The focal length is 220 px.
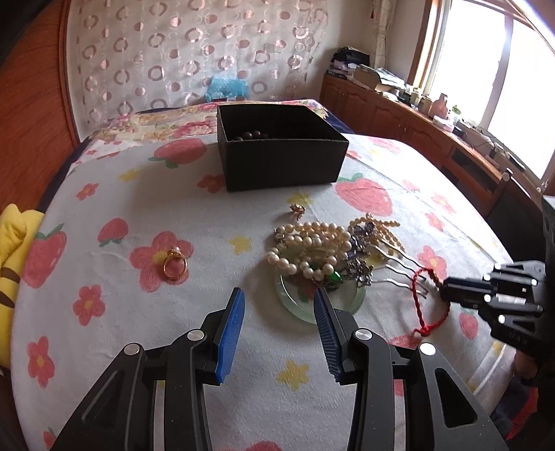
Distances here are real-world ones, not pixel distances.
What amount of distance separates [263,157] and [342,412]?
0.212 m

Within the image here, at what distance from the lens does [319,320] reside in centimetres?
9.8

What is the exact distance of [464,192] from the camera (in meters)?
0.985

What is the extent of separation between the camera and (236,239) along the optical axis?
0.178m

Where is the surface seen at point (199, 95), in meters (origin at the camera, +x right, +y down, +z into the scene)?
(-0.710, -1.197, 1.661)

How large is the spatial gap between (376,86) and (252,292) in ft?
6.042

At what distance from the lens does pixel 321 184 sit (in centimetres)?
24.8

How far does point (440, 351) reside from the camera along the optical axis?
4.77 inches

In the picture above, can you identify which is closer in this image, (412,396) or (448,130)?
(412,396)

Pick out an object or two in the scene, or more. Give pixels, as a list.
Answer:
- jade bangle [298,306]

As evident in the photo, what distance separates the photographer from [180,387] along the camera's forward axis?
1.83 inches

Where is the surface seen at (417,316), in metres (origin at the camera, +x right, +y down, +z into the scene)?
(0.117, 0.074, 0.144)

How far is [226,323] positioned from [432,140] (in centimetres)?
150.5

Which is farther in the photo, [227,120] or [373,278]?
[227,120]

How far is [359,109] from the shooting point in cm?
159.3

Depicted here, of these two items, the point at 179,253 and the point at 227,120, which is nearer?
the point at 179,253

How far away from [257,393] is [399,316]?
120mm

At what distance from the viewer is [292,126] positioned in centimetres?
30.0
